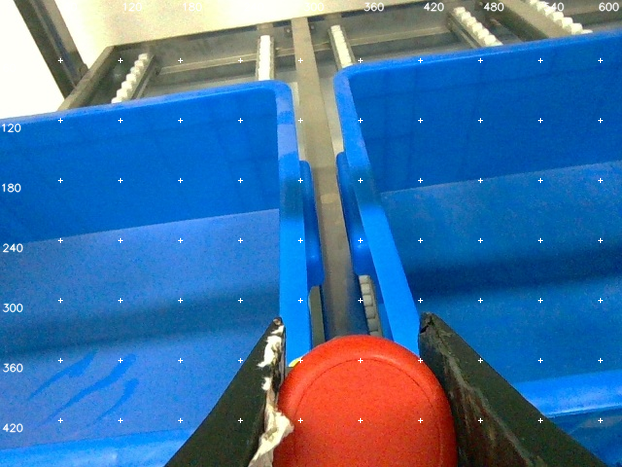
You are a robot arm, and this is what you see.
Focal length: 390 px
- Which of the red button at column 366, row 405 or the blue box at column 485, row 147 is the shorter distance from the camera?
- The red button.
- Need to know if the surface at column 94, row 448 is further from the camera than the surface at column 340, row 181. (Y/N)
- N.
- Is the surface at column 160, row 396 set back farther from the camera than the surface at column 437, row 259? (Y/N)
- N.
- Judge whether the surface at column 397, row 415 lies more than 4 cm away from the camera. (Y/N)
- Y.
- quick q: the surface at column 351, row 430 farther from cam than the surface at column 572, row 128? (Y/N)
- N.
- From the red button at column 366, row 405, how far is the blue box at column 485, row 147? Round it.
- 43 cm.
